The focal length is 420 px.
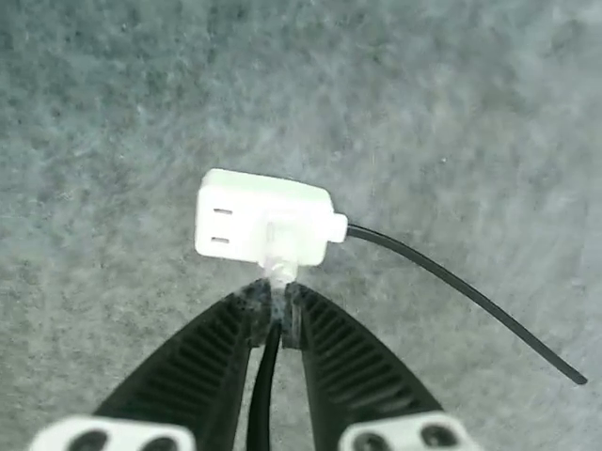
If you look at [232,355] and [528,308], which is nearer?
[232,355]

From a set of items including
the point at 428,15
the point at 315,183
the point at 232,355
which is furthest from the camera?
the point at 315,183

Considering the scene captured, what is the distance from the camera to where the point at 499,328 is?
0.202m

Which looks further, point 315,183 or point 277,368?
point 277,368

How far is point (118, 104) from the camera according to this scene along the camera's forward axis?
153 millimetres

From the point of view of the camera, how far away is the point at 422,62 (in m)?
0.150

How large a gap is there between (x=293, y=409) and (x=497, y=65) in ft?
0.605

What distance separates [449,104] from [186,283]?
0.130 metres

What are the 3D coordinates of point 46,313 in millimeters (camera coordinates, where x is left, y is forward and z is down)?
(119, 192, 40)

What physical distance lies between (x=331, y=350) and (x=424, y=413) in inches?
1.06

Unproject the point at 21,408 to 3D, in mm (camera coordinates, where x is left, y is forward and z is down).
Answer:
(150, 218, 95)

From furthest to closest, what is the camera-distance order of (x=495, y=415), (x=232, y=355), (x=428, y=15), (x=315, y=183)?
1. (x=495, y=415)
2. (x=315, y=183)
3. (x=428, y=15)
4. (x=232, y=355)

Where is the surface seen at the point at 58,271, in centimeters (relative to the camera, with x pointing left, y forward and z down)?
(10.8, 18.3, 1.9)

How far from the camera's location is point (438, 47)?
14.7 centimetres

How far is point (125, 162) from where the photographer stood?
0.531ft

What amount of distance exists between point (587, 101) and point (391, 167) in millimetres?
74

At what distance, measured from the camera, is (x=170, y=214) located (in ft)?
0.565

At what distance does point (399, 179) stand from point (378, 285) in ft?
0.163

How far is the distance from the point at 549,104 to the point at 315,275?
0.371 feet

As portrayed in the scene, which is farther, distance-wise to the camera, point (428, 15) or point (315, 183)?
point (315, 183)

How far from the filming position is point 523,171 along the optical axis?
16.8 cm

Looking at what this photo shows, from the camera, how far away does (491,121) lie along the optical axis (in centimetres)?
15.9

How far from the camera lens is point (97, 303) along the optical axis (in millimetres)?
191
